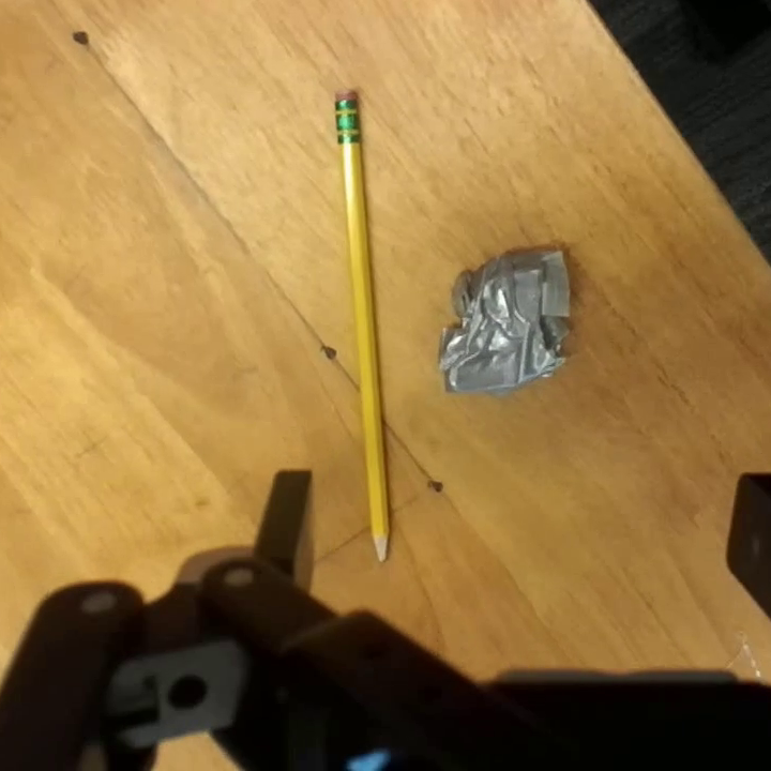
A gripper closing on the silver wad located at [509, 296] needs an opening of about 3.7 cm.
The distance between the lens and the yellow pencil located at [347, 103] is 27.0 cm.
